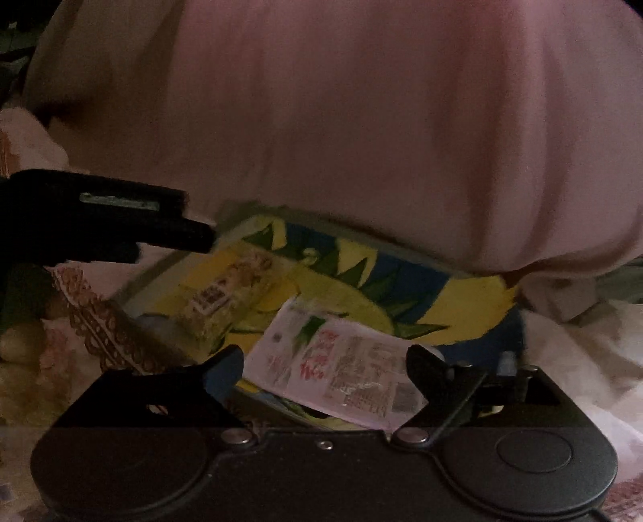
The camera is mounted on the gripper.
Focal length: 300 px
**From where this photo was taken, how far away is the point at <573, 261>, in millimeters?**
~300 millimeters

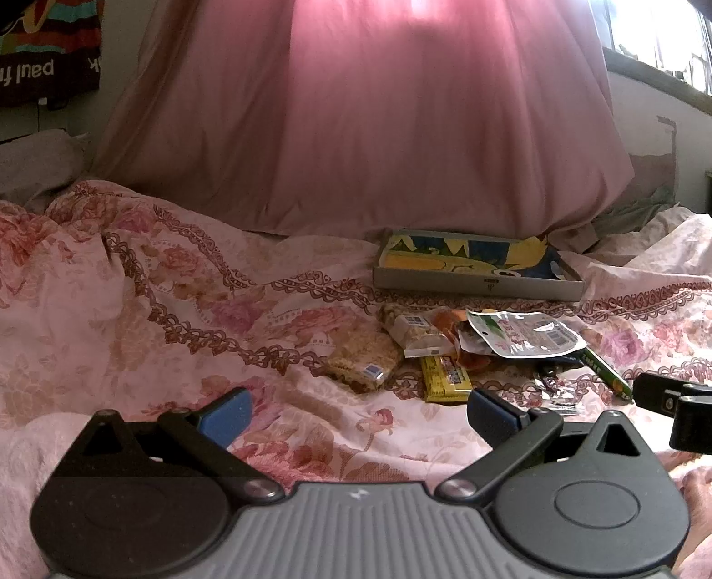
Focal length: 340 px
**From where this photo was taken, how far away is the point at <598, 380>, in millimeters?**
~324 millimeters

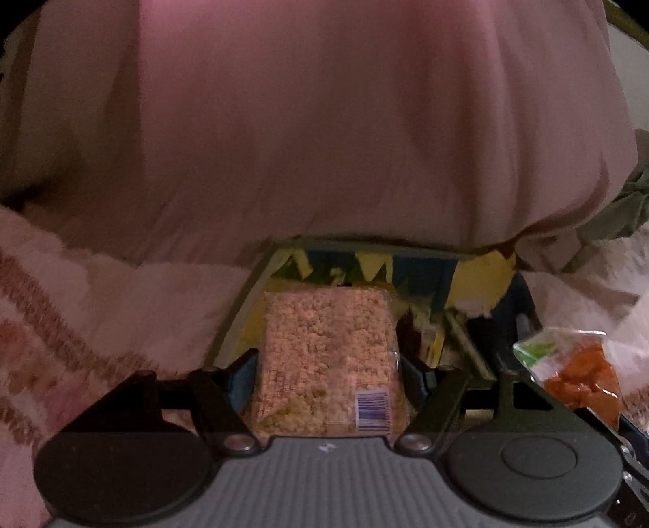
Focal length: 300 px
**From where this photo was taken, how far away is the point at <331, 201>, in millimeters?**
~478 millimeters

